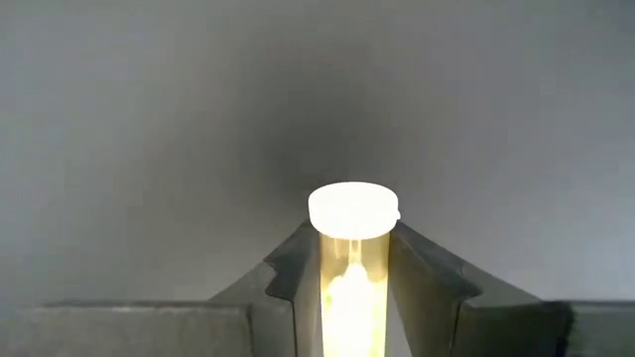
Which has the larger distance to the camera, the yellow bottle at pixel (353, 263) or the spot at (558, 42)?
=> The spot at (558, 42).
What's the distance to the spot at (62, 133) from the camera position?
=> 9.7 centimetres.
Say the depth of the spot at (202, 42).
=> 9.5 centimetres.
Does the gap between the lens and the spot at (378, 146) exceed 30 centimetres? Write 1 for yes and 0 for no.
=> 0
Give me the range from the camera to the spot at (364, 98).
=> 10.7 centimetres.
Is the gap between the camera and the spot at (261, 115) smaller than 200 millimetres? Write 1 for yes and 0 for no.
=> 1
